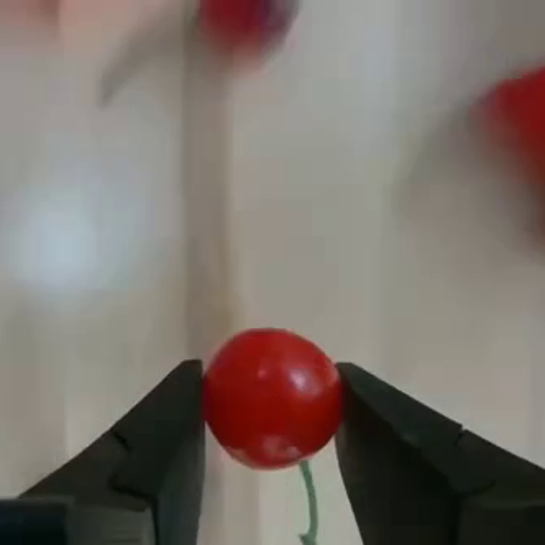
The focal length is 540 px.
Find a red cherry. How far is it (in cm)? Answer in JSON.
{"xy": [271, 378], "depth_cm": 9.0}
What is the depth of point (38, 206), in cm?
14.6
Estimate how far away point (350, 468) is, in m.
0.094
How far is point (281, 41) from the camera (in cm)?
14.7
